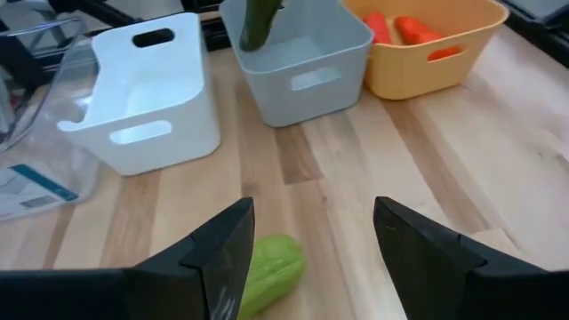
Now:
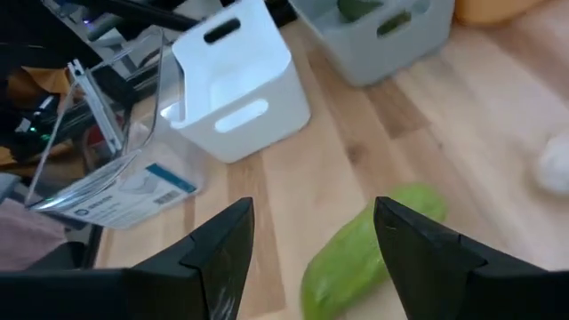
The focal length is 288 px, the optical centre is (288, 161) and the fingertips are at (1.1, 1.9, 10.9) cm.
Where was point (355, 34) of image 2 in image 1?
[273, 80]
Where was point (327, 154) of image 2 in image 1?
[224, 185]
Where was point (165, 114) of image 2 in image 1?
[54, 112]
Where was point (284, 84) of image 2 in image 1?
[190, 111]
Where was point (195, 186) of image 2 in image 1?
[77, 194]
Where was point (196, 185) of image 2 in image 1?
[79, 193]
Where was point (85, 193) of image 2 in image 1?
out of view
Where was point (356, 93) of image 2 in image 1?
[267, 132]
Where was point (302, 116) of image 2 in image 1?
[211, 144]
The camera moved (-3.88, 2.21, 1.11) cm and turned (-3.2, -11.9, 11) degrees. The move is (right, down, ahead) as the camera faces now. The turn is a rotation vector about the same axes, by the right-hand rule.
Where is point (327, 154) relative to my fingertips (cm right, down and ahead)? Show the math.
Same point in image 1: (224, 185)
Lens distortion: small
Without the rotation = (224, 185) rotated by (3.2, 11.9, -11) degrees = (289, 174)
Parallax in x = 289 − 327 = -38 px
Pixels from centre = 289 − 288 = 1 px
Depth = (focal length × move right − pixels from centre × move ahead) / parallax = (288 × (-3.88) − 1 × 1.11) / (-38) = (-1117.44 − 1.11) / (-38) = -1118.55 / (-38) = 29.4 cm
Right of the camera = (x − centre x) × depth / focal length = (327 − 288) × 29.4 / 288 = 4.0 cm
Down from the camera = (y − centre y) × depth / focal length = (154 − 161) × 29.4 / 288 = -0.7 cm
From the fingertips = (right, down, depth) − fingertips = (4.0, -0.7, 29.4) − (1.1, 1.9, 10.9) = (2.9, -2.6, 18.5) cm
Would the fingertips close on that exact spot? no
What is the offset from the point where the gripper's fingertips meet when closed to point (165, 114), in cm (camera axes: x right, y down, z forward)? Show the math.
Same point in image 1: (54, 112)
Lens distortion: small, but the parallax is too slight for a reliable depth
Depth ≈ 28.1 cm
Right of the camera ≈ -12.1 cm
Down from the camera ≈ -4.7 cm
From the fingertips = (right, down, depth) − fingertips = (-12.1, -4.7, 28.1) − (1.1, 1.9, 10.9) = (-13.2, -6.6, 17.2) cm
Would the fingertips close on that exact spot? no
